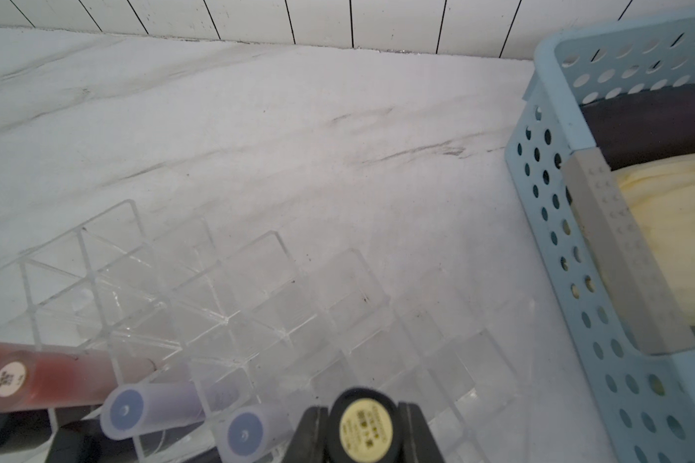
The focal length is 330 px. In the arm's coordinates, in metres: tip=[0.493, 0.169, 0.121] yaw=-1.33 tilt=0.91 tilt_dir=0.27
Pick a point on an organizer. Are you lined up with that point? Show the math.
Organizer: at (679, 440)
Where the gripper would land if lowered straight down: (362, 423)
Offset right in the image ~ 0.120 m
Offset up in the image ~ -0.006 m
Image right, in the arm's axes = (cos(yaw), sin(yaw)) = (cos(-1.33), sin(-1.33)) = (0.238, -0.971)
Image up, in the arm's axes = (-sin(yaw), cos(yaw)) = (0.971, 0.238)
Move = offset right * image right + offset up * image up = 0.120 * (0.238, -0.971) + (-0.006) * (0.971, 0.238) = (0.023, -0.118) m
Target = tip + move = (0.493, 0.169) + (0.023, -0.118) = (0.516, 0.051) m
Distance to move = sqrt(0.023**2 + (-0.118)**2) = 0.120 m
Lined up (within 0.02 m)? 0.120 >= 0.02, so no
